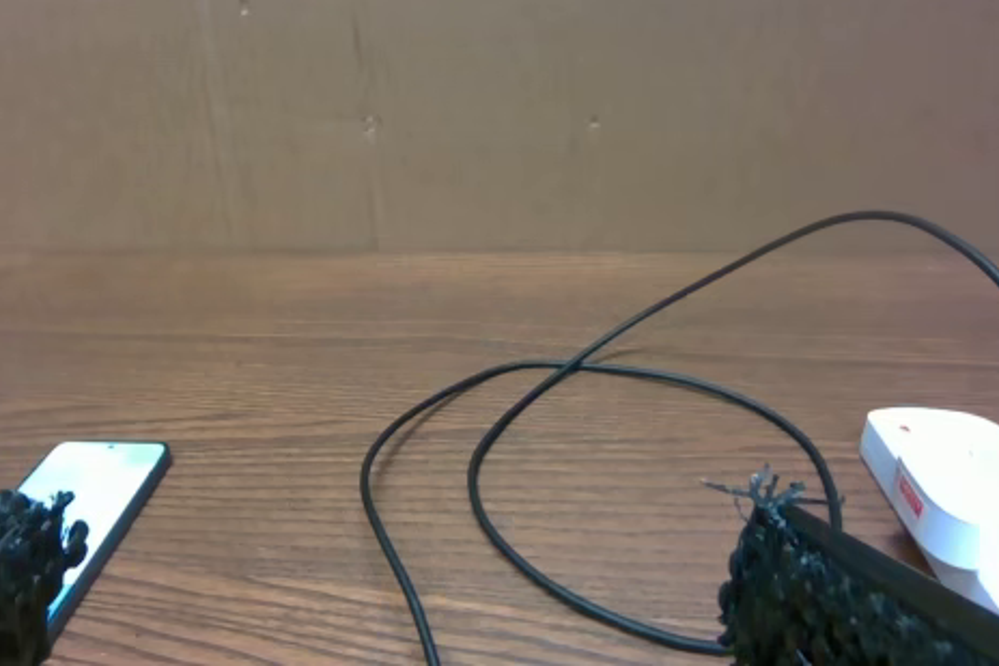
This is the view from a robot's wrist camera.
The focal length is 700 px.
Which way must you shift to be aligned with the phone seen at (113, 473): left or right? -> Left
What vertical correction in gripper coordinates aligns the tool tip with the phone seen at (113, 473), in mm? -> 191 mm down
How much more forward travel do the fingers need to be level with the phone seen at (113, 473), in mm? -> 235 mm
